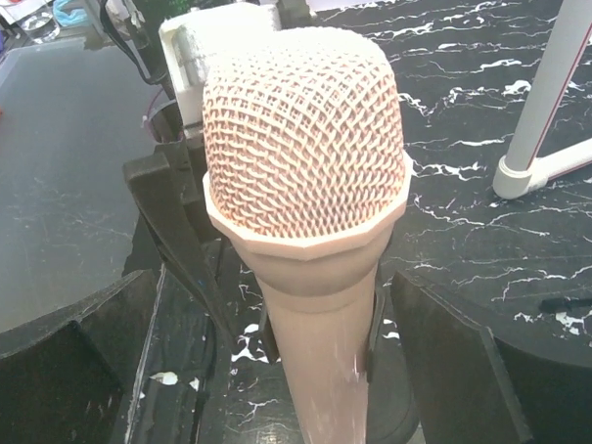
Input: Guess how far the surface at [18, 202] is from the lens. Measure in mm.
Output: 608 millimetres
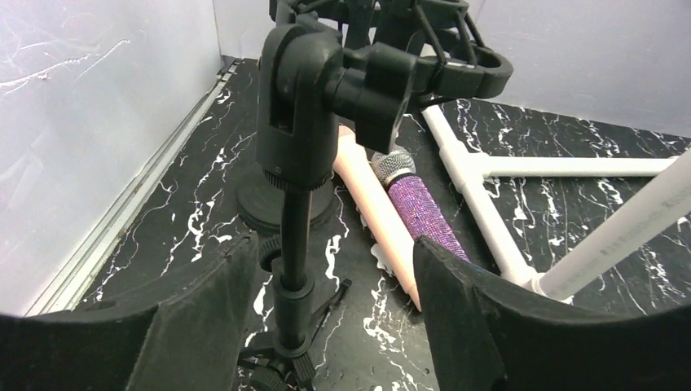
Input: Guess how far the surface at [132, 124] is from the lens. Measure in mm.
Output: 417 millimetres
